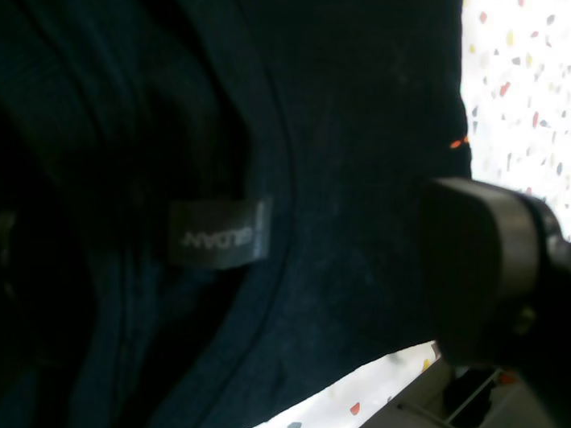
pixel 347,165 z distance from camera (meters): 0.18
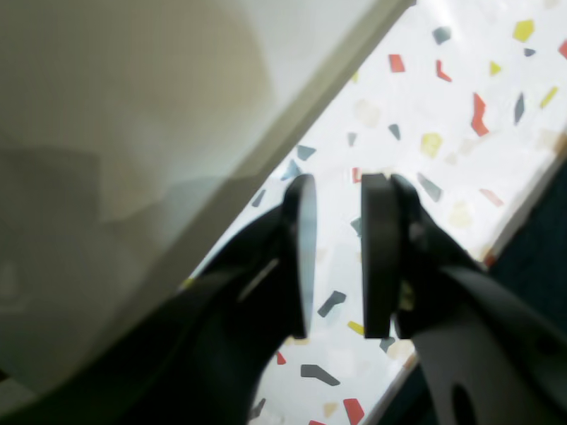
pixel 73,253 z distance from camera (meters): 0.19
